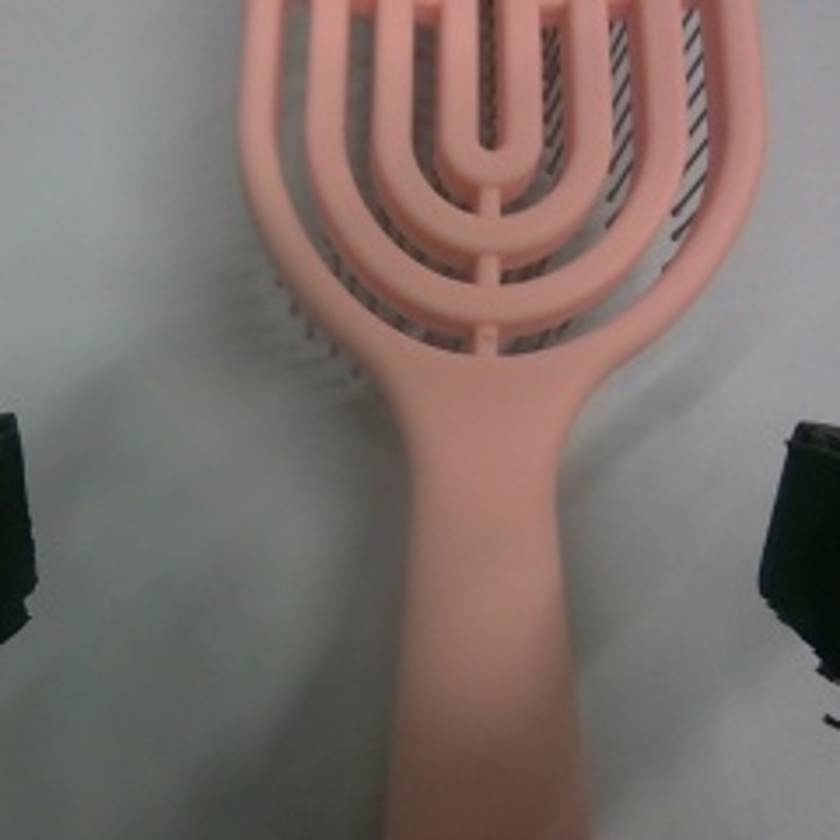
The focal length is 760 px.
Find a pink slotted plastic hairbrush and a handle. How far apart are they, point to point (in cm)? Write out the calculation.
Pink slotted plastic hairbrush: at (533, 152), depth: about 10.8 cm
Handle: at (488, 750), depth: about 9.0 cm
Offset in the image plane: about 7.8 cm
Depth offset = 10.8 - 9.0 = 1.8 cm
Distance = sqrt(offset in the image plane^2 + depth offset^2) = sqrt(7.8^2 + 1.8^2) = 8.0 cm
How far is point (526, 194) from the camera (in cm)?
11.1
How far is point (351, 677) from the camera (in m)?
0.119
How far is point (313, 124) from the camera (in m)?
0.108
